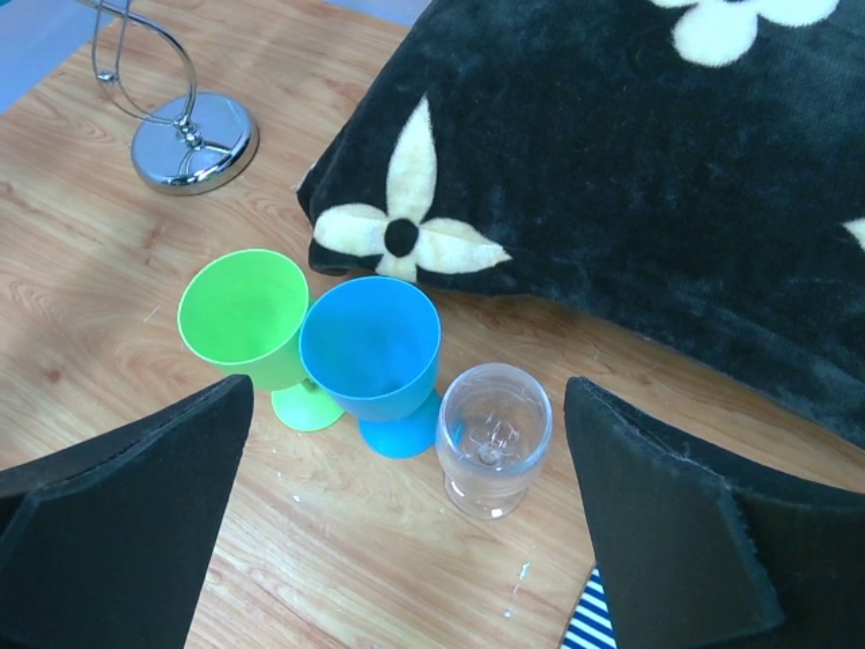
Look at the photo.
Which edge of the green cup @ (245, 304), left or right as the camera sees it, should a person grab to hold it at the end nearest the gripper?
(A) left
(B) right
B
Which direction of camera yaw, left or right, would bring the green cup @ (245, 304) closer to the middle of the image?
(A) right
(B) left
B
